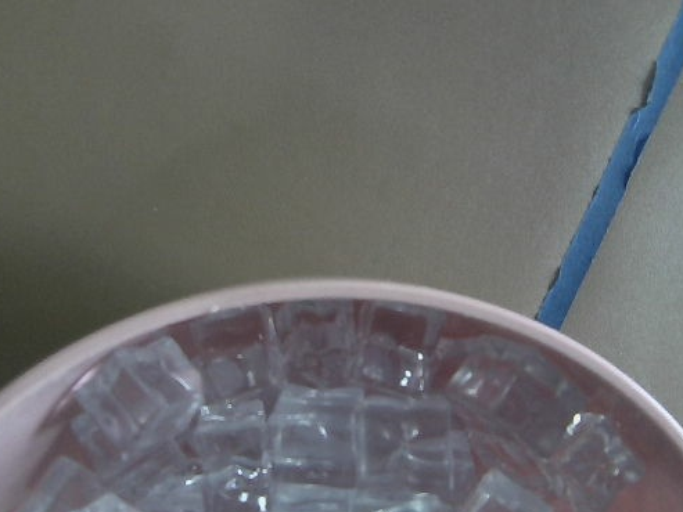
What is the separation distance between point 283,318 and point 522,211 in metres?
0.10

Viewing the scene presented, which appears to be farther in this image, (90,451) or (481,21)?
(481,21)

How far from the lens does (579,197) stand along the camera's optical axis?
22.8 cm

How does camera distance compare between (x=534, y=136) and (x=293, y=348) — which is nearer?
(x=293, y=348)

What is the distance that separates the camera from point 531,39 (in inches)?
8.52

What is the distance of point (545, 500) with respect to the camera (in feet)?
0.59

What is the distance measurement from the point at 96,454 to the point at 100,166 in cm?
9.2

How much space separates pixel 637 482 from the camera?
0.17 meters

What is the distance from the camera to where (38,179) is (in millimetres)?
212

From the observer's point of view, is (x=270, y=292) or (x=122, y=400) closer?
(x=270, y=292)

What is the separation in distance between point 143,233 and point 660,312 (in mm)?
188

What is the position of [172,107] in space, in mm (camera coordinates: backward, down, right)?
(-211, -50, -56)

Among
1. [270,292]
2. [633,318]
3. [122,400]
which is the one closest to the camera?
[270,292]

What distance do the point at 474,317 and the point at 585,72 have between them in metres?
0.13

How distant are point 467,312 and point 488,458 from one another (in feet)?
0.23

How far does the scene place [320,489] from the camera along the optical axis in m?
0.18

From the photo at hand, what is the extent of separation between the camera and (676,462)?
0.472 ft

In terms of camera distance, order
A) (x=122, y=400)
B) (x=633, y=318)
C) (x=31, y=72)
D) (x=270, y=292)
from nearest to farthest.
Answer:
(x=270, y=292)
(x=122, y=400)
(x=31, y=72)
(x=633, y=318)

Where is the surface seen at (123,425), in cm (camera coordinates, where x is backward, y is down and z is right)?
(-17.0, 4.5, -5.7)

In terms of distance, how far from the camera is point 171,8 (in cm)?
20.5

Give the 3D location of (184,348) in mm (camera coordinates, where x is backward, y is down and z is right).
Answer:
(-173, 25, -42)

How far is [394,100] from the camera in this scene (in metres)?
0.22

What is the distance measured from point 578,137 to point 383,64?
7.3 cm
